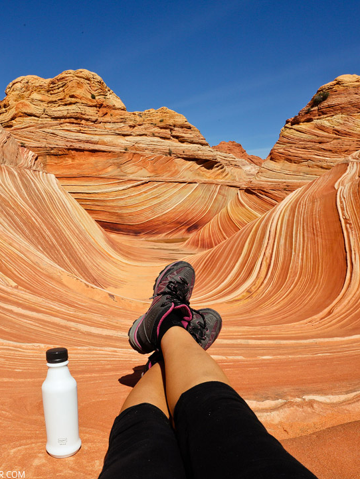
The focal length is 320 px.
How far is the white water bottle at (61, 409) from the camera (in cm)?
102.0
